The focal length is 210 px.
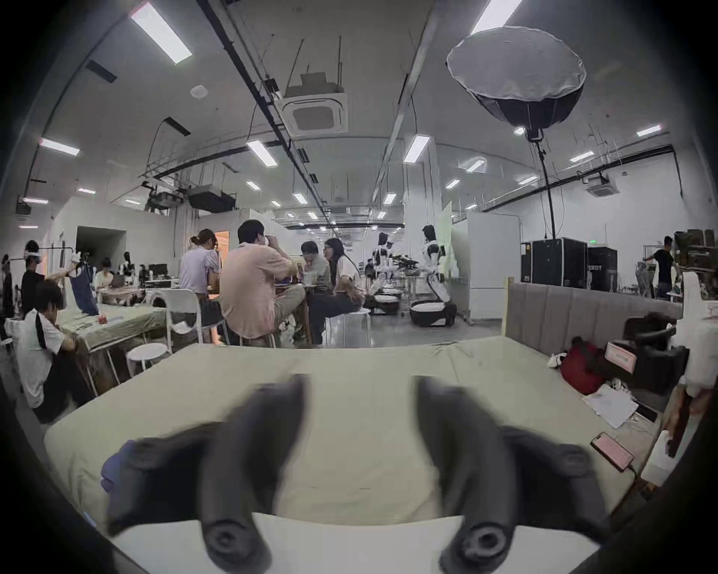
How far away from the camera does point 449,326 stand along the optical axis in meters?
2.99

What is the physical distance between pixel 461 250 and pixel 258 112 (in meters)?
5.11

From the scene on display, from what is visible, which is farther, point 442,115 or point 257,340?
point 442,115

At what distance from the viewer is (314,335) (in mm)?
2128

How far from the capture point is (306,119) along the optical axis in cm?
251.7

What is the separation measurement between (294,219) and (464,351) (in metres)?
8.45

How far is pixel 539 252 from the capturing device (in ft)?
10.72

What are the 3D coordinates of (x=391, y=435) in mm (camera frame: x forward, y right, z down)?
(466, 83, 388)

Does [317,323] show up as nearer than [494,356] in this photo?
No

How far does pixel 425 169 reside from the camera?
218.69 inches

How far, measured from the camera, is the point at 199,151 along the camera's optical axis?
406.1cm

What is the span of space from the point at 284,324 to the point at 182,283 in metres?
1.87

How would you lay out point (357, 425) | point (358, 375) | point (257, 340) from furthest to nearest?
point (257, 340) → point (358, 375) → point (357, 425)

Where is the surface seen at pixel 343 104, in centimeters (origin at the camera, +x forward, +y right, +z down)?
(226.2, -22.7, -256.6)

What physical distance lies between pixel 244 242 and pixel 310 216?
735.2 centimetres

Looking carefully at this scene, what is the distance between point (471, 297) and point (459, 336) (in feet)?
2.69

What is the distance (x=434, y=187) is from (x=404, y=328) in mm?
4641

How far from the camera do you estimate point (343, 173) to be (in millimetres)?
7151

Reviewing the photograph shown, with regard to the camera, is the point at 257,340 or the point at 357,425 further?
the point at 257,340

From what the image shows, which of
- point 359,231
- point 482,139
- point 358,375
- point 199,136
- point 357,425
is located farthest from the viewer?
point 359,231

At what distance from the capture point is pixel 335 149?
19.412 feet

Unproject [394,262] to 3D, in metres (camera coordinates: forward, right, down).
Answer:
(3.759, 0.620, -0.457)

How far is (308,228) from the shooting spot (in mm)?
7992
